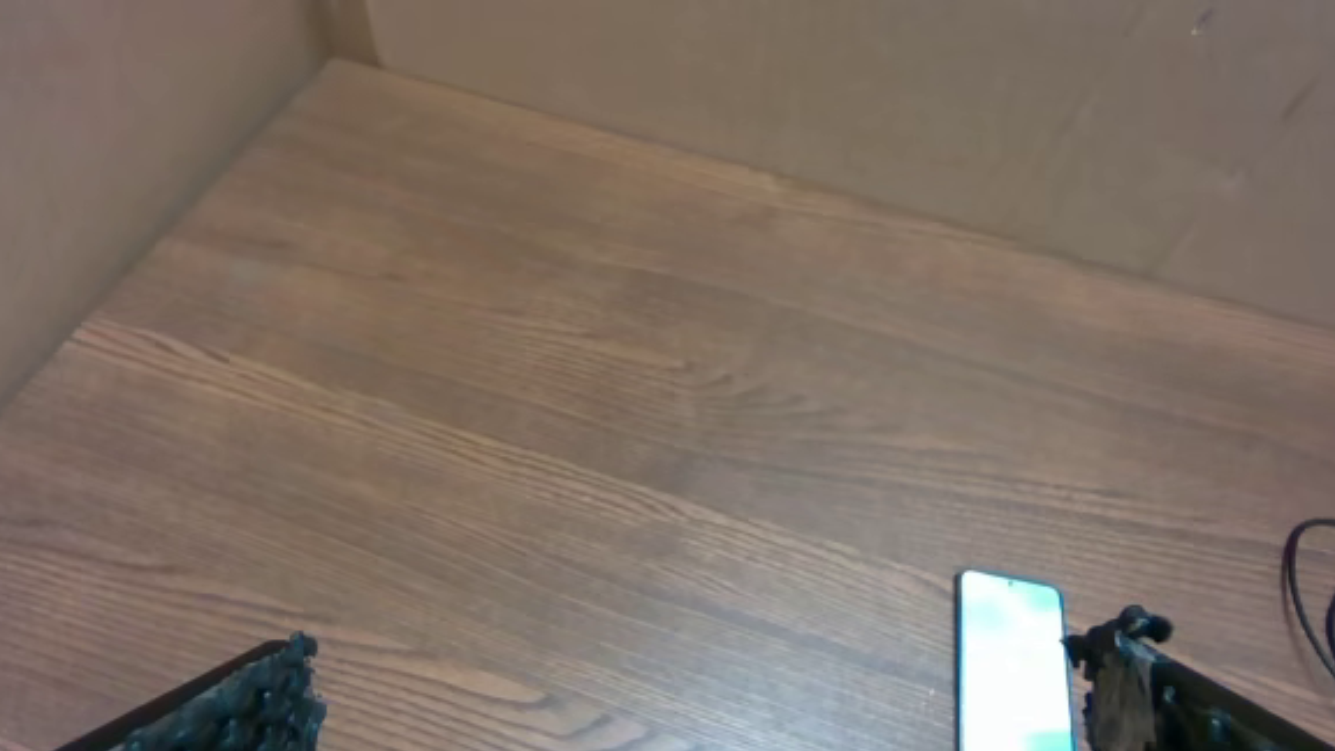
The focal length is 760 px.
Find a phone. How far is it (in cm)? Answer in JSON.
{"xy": [1016, 726], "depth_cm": 49.5}
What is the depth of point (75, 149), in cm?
56.1
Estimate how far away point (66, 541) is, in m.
0.51
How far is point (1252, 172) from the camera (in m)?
0.63
